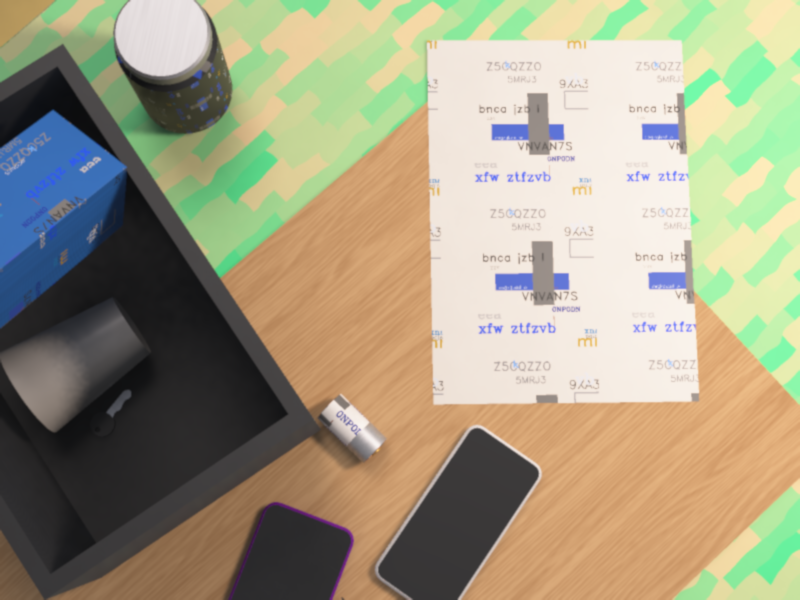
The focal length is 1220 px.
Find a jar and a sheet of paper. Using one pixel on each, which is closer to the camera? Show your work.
Jar: at (173, 62), depth: about 84.9 cm
Sheet of paper: at (560, 222), depth: about 97.5 cm
Compare the depths: 84.9 < 97.5
Closer: jar
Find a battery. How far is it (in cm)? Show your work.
Position in the image: (352, 428)
Edges: (329, 405), (376, 452)
Apparent size = sqrt((376 - 329)^2 + (452 - 405)^2) = 66 px
True size: about 5.1 cm
Depth = focal length * true size / apparent size = 1220 * 5.1 / 66 = 94.3 cm
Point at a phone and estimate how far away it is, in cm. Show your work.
Position in the image: (459, 519)
Edges: (421, 497), (495, 546)
Apparent size = sqrt((495 - 421)^2 + (546 - 497)^2) = 89 px
True size: about 6.8 cm
Depth = focal length * true size / apparent size = 1220 * 6.8 / 89 = 93.2 cm
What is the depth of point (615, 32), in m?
1.003
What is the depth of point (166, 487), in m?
0.932
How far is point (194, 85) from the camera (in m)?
0.872
